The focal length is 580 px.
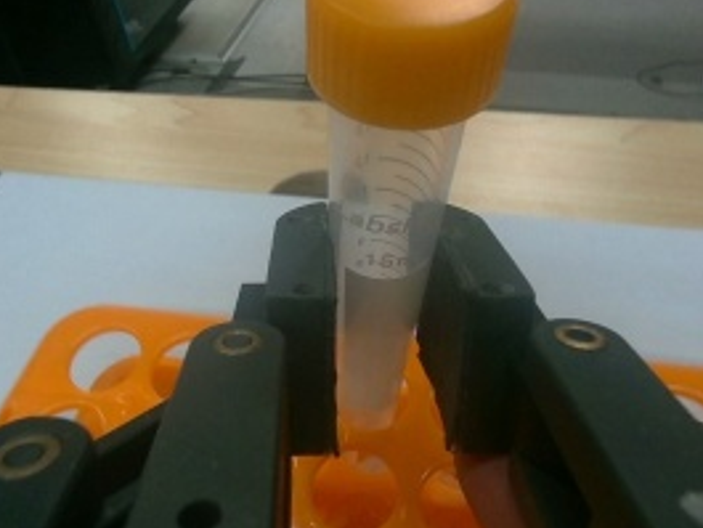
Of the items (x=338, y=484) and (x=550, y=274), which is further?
(x=550, y=274)

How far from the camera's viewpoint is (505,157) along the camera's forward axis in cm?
29.3

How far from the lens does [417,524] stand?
0.12 metres

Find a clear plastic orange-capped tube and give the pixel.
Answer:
(396, 208)

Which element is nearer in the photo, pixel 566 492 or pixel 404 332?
pixel 566 492

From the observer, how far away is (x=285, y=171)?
0.30m

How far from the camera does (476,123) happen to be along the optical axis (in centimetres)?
31.4

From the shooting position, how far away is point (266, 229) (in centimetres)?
24.0

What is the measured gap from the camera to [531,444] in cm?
7.5

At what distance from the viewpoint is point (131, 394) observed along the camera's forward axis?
0.420ft

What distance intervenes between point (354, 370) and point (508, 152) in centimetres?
22.5

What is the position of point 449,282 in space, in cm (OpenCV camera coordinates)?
(1.3, 0.3, 8.0)

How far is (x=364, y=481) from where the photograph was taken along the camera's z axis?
12.2cm

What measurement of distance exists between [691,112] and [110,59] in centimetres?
140.4

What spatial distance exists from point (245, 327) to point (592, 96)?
1579 mm

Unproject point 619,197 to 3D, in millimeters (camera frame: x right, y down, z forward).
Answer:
(124, -31, 269)

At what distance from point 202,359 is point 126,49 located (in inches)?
61.50

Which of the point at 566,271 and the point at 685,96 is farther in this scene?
the point at 685,96
